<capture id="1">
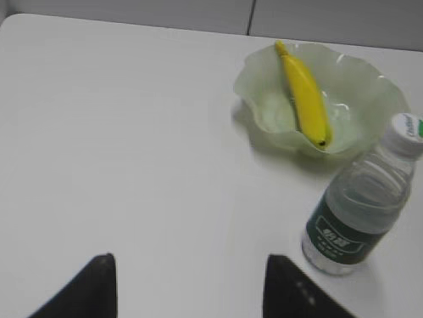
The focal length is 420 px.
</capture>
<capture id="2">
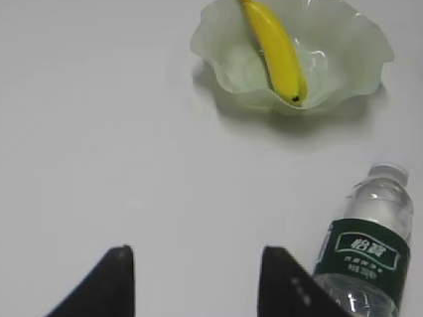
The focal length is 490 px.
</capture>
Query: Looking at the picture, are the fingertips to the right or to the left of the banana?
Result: left
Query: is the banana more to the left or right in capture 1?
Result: right
